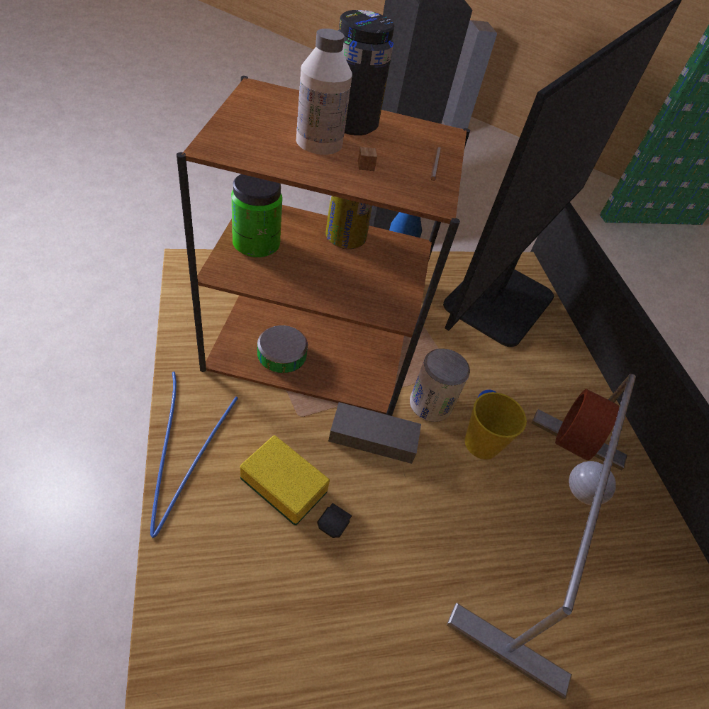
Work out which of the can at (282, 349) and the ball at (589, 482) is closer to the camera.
The nearer one is the ball.

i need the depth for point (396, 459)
About 85.9cm.

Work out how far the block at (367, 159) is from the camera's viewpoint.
Around 64.6cm.

